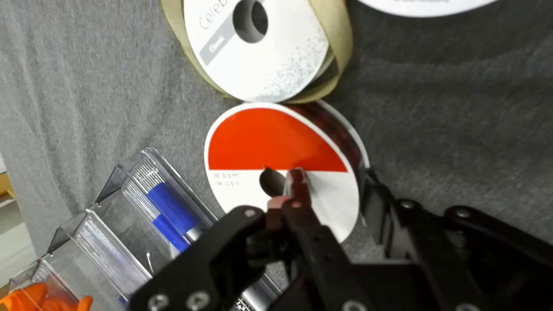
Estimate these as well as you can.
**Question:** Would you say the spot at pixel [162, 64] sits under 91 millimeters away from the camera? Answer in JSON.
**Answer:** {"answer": false}

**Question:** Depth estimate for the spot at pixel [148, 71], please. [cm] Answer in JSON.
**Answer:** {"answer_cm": 23.4}

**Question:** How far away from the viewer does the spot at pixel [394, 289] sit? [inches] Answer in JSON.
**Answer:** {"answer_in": 3.4}

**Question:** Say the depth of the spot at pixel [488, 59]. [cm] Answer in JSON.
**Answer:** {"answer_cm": 13.3}

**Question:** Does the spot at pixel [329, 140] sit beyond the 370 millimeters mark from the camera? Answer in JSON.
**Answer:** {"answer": false}

